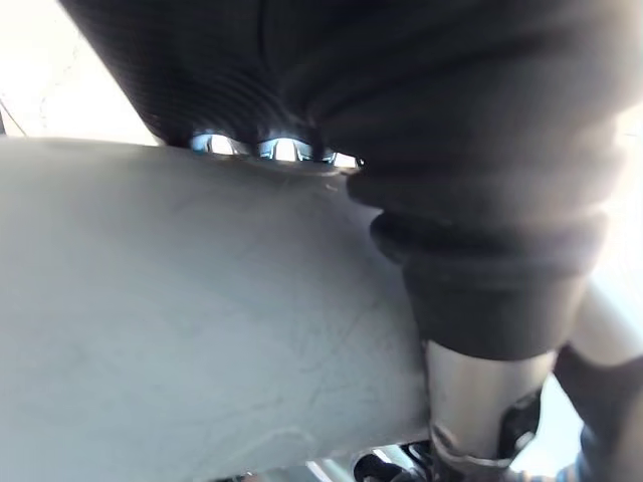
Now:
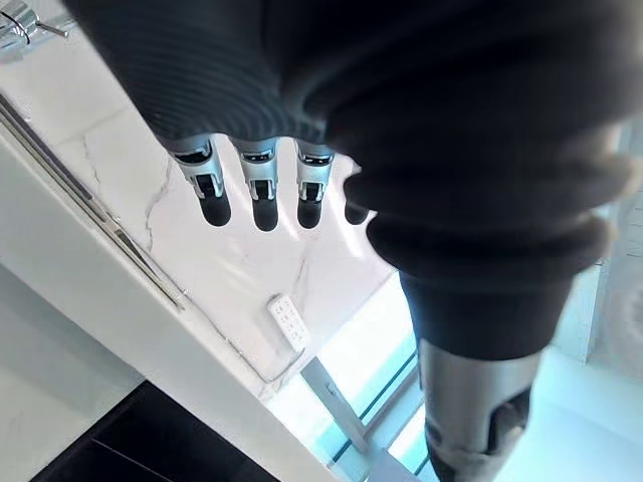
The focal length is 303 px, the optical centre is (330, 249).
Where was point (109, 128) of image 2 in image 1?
out of view
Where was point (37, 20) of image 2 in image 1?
out of view
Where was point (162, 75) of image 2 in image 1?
on the gripper
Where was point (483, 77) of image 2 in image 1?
on the gripper
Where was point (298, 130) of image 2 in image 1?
on the gripper
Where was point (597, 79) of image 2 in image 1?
on the gripper
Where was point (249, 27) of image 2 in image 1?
on the gripper
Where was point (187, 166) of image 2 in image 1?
moved
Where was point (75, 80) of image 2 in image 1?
out of view
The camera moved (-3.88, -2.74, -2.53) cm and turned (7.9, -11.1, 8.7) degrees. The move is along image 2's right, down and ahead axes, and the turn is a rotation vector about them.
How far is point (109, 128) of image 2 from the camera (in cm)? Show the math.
In image 1: out of view, so can't triangulate
Estimated depth ≈ 56.2 cm
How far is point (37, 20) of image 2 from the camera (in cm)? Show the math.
In image 1: out of view, so can't triangulate
Estimated depth ≈ 45.6 cm
